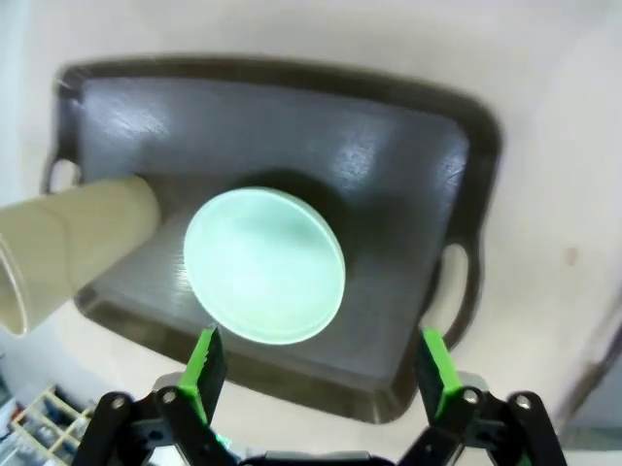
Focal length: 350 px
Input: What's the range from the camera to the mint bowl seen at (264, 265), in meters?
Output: Around 0.234 meters.
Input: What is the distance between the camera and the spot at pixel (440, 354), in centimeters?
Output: I'd estimate 11.4 centimeters.
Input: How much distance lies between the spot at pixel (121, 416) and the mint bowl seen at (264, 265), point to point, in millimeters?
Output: Roughly 158 millimeters in a straight line.
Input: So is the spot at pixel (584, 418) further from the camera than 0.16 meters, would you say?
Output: Yes.
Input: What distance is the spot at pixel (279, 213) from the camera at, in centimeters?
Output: Roughly 21.8 centimeters from the viewpoint.
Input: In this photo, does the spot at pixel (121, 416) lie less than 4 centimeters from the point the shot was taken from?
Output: No.
